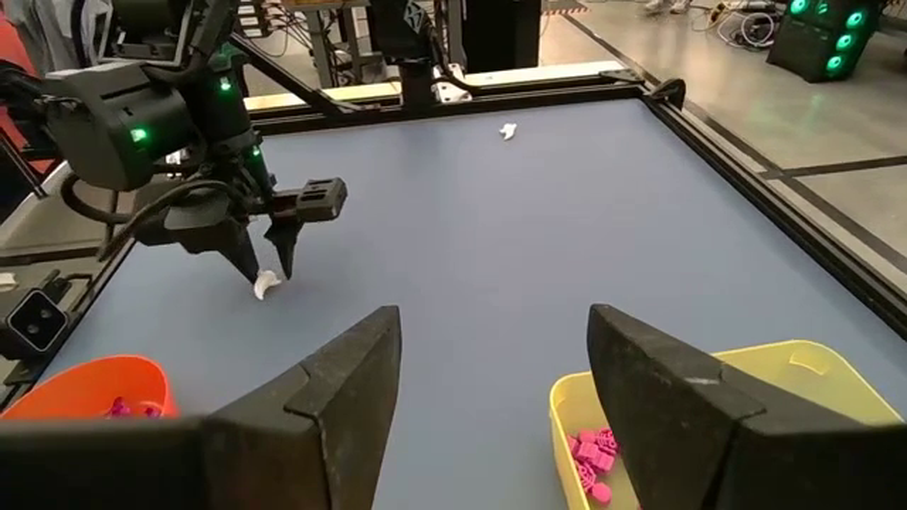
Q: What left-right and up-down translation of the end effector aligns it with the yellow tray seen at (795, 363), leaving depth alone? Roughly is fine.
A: 9 inches to the right and 5 inches down
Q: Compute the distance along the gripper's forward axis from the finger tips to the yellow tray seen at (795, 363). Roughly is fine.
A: 6 inches
